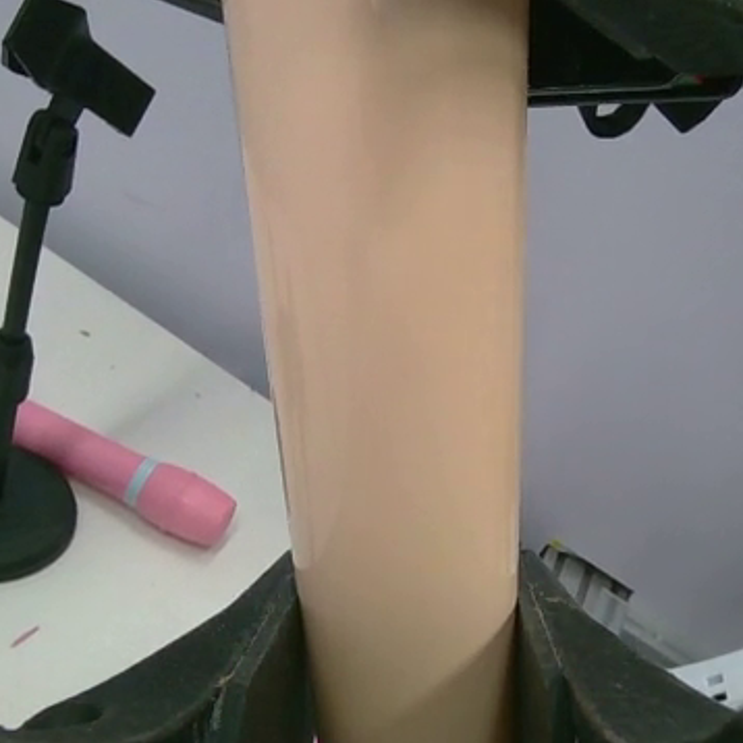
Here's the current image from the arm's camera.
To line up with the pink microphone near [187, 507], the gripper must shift left.
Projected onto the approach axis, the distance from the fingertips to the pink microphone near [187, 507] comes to 25.7 cm.
